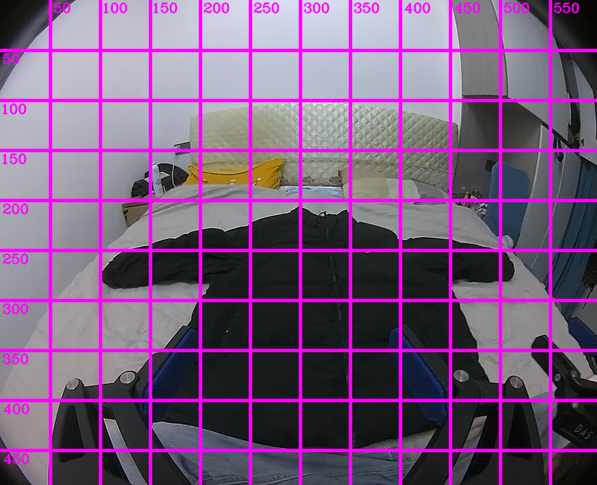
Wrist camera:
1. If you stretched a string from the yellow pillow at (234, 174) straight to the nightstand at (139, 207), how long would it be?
26.2 inches.
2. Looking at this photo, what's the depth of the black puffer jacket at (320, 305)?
17.1 inches.
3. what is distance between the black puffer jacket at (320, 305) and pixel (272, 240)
10.9 inches.
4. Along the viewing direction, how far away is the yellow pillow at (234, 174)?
48.2 inches.
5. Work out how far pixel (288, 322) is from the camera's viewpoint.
15.8 inches.
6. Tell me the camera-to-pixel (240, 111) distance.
44.9 inches.
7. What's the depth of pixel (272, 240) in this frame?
25.3 inches.
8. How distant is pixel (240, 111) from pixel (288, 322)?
50.7 inches.
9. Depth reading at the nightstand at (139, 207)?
47.2 inches.
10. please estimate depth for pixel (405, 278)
19.5 inches.
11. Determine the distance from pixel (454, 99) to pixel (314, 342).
65.6 inches.
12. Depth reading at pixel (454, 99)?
37.3 inches.
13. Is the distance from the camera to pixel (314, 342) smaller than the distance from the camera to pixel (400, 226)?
Yes.
